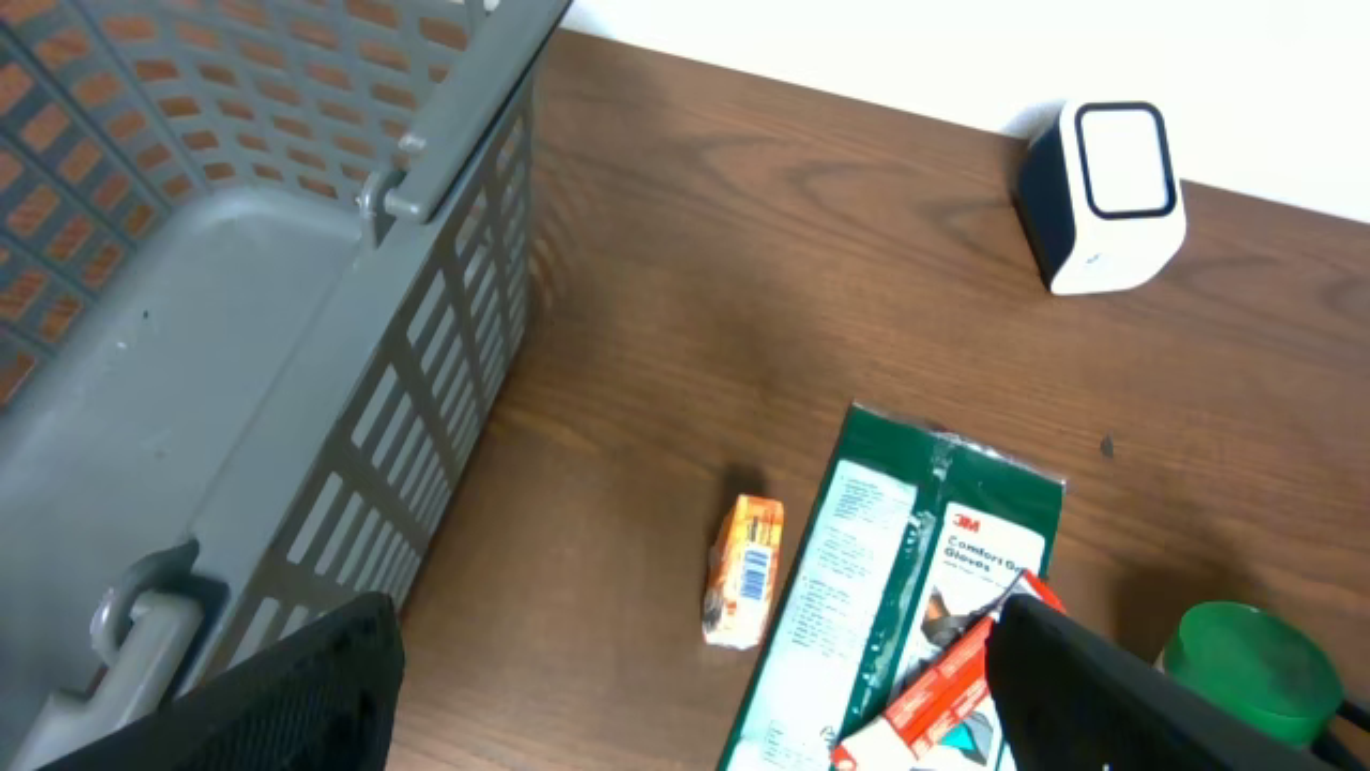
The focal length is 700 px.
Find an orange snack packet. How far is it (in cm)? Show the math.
Location: (743, 555)
Edge pixels: (732, 645), (754, 496)
Span in pixels = sqrt((754 - 732)**2 + (645 - 496)**2) = 151 px
True span ~ 7.7 cm
Distance = focal length * true span / span in pixels = 700 * 7.7 / 151 = 35.7 cm
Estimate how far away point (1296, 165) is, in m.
0.561
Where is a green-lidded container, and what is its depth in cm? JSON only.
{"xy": [1244, 660], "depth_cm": 34.1}
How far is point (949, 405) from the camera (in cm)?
47.4
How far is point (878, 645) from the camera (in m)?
0.387
